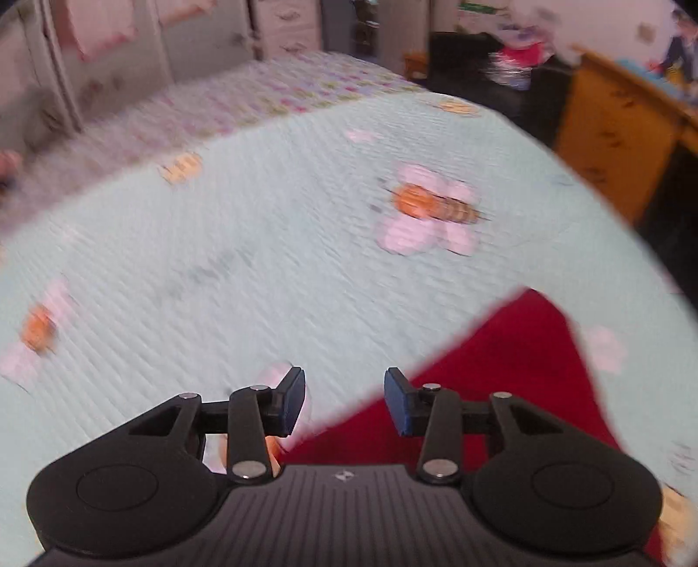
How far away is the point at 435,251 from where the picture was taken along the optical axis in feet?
0.989

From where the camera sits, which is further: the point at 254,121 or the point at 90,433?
the point at 254,121

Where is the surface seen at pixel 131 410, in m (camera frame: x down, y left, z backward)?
(0.103, 0.190, -0.234)

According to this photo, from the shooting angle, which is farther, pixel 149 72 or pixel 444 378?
pixel 149 72

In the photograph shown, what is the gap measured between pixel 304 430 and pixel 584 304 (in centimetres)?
26.3

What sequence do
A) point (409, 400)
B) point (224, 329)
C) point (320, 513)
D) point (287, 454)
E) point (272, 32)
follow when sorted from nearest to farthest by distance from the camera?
1. point (320, 513)
2. point (409, 400)
3. point (287, 454)
4. point (224, 329)
5. point (272, 32)

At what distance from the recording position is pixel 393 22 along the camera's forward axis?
1416mm

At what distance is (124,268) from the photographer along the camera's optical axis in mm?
360

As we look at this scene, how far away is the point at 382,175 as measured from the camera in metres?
0.396

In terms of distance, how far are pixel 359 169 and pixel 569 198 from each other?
0.922 feet

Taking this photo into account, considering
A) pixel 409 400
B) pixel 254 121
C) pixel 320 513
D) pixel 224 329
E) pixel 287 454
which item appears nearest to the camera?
pixel 320 513

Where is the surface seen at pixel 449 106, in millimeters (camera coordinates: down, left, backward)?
(-367, -209, -533)

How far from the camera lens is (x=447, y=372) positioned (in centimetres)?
22.6

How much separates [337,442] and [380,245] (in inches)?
7.48

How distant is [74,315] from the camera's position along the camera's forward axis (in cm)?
32.3

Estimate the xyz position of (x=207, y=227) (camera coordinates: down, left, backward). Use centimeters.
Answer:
(-8.6, 17.1, -38.2)

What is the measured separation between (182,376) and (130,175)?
0.554 metres

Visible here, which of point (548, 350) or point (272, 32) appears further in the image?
point (272, 32)

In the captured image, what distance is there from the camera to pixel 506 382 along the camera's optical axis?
0.698 feet

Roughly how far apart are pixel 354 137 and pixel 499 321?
1.235 feet

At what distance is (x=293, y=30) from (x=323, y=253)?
1935 millimetres

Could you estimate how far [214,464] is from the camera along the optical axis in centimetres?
19.9

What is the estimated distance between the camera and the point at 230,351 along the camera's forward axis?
0.263 m
